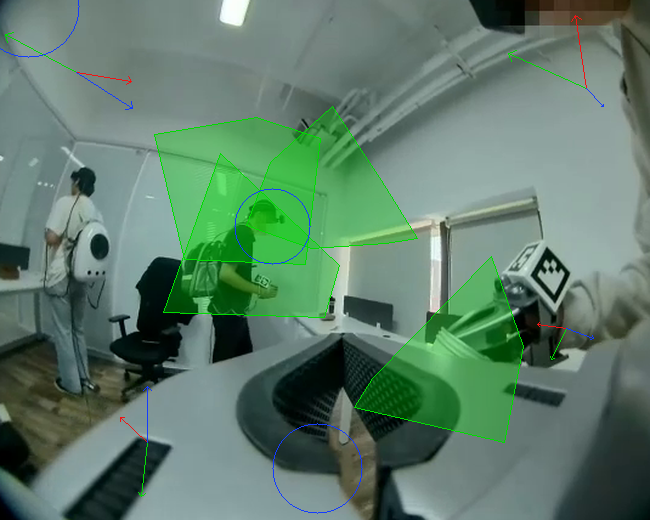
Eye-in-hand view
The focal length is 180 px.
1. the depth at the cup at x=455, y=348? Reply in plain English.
From the lens, the cup at x=455, y=348 is about 0.17 m away.
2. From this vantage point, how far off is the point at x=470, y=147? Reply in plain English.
The z-distance from the camera to the point at x=470, y=147 is 0.99 m.
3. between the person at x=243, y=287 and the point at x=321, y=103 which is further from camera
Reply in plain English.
Between the point at x=321, y=103 and the person at x=243, y=287, the one that lies farther from the camera is the point at x=321, y=103.
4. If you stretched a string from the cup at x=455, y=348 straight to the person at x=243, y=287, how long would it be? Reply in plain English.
Between the cup at x=455, y=348 and the person at x=243, y=287, the distance is 1.15 m.
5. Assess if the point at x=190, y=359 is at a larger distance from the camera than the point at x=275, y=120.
no
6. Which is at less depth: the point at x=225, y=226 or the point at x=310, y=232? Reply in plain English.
In the depth comparison of the point at x=225, y=226 and the point at x=310, y=232, the closer one is the point at x=225, y=226.
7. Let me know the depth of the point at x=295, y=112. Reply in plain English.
The picture puts the point at x=295, y=112 at a depth of 2.11 m.
